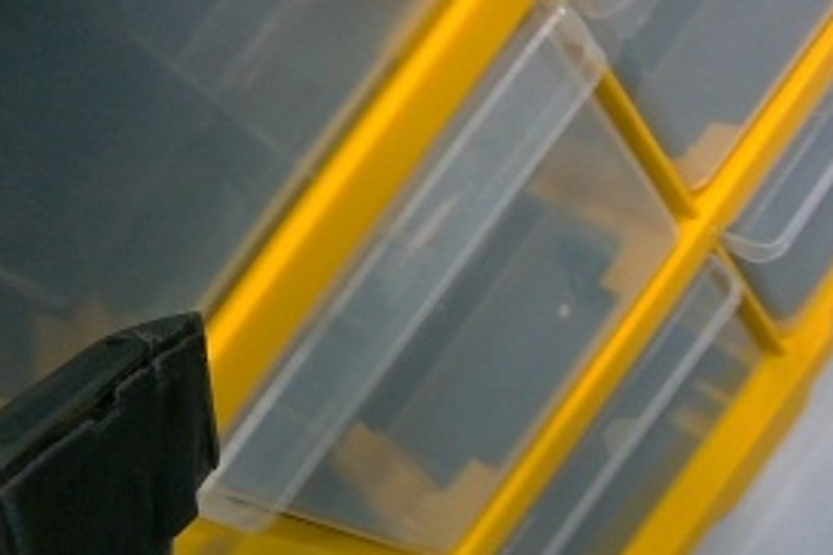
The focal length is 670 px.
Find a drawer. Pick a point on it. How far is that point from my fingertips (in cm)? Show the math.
Where the fingertips would meet: pixel (532, 361), depth ~ 11.4 cm
Drawer: pixel (517, 248), depth ~ 15.0 cm
Forward = object depth - fingertip depth = 15.0 - 11.4 = 3.6 cm
Right of the fingertips ~ 0.0 cm
Down from the fingertips ~ -2.3 cm
Distance = sqrt(forward**2 + right**2 + down**2) = sqrt(3.6**2 + 0.0**2 + (-2.3)**2) = 4.3 cm
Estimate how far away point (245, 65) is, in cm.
10.4
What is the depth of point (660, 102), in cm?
15.9
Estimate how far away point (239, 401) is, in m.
0.12
